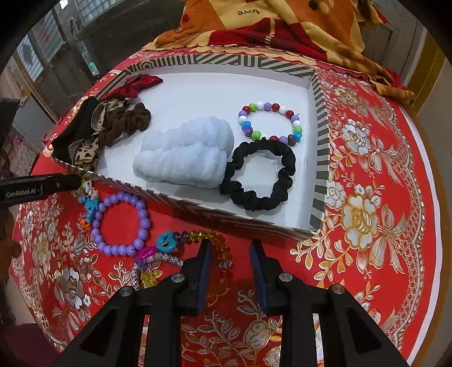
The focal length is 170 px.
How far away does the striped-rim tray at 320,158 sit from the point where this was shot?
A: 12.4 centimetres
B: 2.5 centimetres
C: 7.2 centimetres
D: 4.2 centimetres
A

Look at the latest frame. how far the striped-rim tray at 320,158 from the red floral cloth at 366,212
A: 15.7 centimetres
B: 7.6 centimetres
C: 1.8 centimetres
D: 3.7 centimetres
B

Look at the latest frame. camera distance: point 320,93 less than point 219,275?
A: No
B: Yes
A

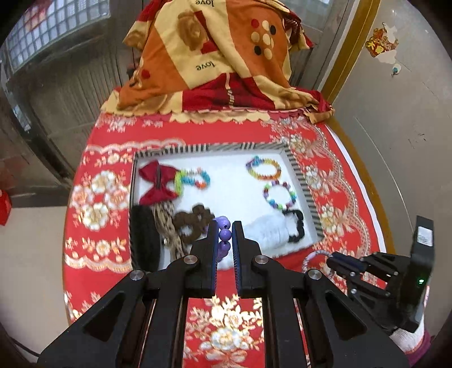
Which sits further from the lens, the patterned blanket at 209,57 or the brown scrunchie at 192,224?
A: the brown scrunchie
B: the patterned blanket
B

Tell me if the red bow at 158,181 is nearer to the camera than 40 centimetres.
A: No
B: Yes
B

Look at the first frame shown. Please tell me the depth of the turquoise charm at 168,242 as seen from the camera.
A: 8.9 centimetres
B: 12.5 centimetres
B

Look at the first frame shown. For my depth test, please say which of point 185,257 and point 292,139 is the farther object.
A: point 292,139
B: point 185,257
A

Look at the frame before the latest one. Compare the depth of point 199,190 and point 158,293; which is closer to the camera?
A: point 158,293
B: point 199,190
A

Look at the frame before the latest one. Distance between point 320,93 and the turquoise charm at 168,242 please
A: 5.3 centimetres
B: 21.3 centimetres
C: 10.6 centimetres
B

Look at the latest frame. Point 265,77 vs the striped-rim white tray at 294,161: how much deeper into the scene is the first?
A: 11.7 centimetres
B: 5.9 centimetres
A

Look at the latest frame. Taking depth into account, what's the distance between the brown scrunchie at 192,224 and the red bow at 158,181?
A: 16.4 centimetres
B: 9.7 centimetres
B

